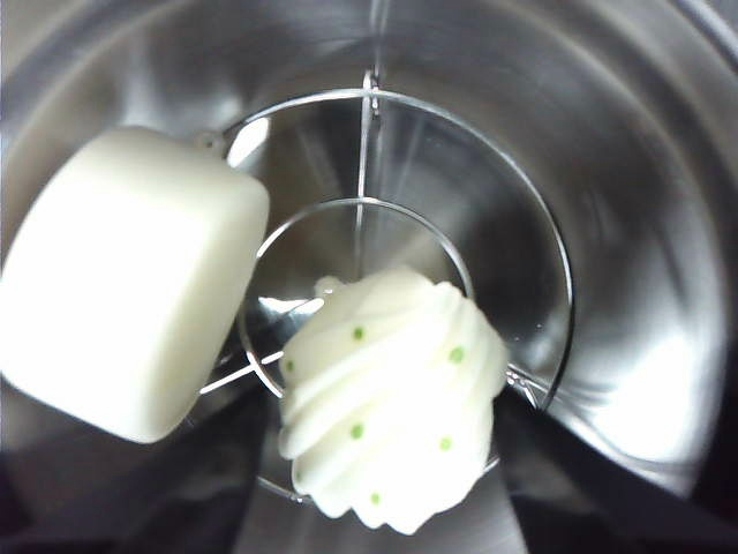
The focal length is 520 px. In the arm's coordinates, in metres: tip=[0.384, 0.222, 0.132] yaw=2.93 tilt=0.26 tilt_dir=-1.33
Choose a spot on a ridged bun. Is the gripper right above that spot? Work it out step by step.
Ridged bun: pixel (392, 398)
Going straight down, the gripper lands at: (382, 400)
Error right in the image: about 0.004 m
Error up in the image: about 0.009 m
Image right, in the arm's axes = (cos(yaw), sin(yaw)) = (cos(2.93), sin(2.93)) = (-0.978, 0.210)
Image up, in the arm's axes = (-sin(yaw), cos(yaw)) = (-0.210, -0.978)
Move = error right * image right + error up * image up = 0.004 * (-0.978, 0.210) + 0.009 * (-0.210, -0.978) = (-0.006, -0.008) m
Target = tip + move = (0.384, 0.222) + (-0.006, -0.008) = (0.378, 0.214) m
Distance to move = sqrt((-0.006)^2 + (-0.008)^2) = 0.010 m
Lined up (within 0.02 m)? 0.010 < 0.02, so yes
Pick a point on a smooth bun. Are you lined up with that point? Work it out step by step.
Smooth bun: pixel (128, 283)
Going straight down, the gripper lands at: (382, 400)
Error right in the image: about -0.039 m
Error up in the image: about 0.033 m
Image right, in the arm's axes = (cos(yaw), sin(yaw)) = (cos(2.93), sin(2.93)) = (-0.978, 0.210)
Image up, in the arm's axes = (-sin(yaw), cos(yaw)) = (-0.210, -0.978)
Move = error right * image right + error up * image up = -0.039 * (-0.978, 0.210) + 0.033 * (-0.210, -0.978) = (0.031, -0.040) m
Target = tip + move = (0.384, 0.222) + (0.031, -0.040) = (0.415, 0.182) m
Distance to move = sqrt(0.031^2 + (-0.040)^2) = 0.051 m
Lined up (within 0.02 m)? 0.051 >= 0.02, so no
